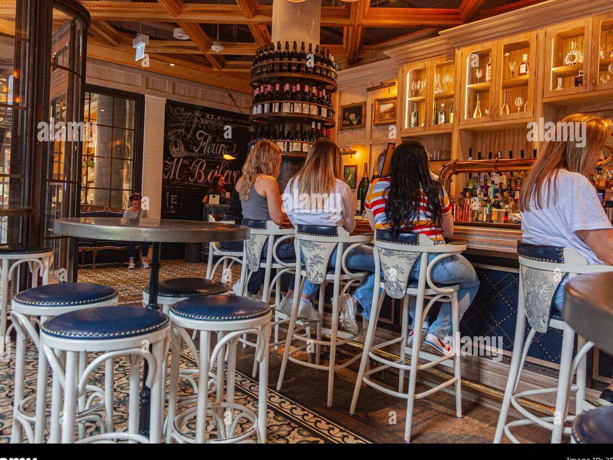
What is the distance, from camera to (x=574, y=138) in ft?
6.72

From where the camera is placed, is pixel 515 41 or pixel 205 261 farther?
pixel 205 261

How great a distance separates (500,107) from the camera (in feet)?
17.1

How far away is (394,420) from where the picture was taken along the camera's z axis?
2.45m

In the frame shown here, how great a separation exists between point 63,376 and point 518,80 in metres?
5.16

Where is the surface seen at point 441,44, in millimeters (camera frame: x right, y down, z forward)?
(1671, -2289, 5866)

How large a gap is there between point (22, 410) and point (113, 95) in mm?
7495

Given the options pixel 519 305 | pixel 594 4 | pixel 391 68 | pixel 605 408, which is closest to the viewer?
pixel 605 408

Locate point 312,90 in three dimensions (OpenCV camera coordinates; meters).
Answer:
(0.06, -1.36, 4.65)

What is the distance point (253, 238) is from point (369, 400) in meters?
1.25

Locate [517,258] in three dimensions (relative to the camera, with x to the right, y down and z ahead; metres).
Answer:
(1.16, 0.15, 2.61)

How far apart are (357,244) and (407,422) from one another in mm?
1058

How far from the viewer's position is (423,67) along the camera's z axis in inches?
242

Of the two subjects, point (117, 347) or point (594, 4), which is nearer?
point (117, 347)

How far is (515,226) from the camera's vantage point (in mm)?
3038

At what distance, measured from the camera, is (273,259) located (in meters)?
3.24

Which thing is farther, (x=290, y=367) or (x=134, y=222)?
(x=290, y=367)

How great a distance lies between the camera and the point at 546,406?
252 cm

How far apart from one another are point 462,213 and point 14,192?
3873mm

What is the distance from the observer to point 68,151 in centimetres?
445

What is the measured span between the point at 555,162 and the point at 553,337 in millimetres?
990

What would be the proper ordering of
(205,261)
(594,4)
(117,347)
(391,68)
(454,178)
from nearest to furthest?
(117,347) < (594,4) < (454,178) < (391,68) < (205,261)

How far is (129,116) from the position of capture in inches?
343
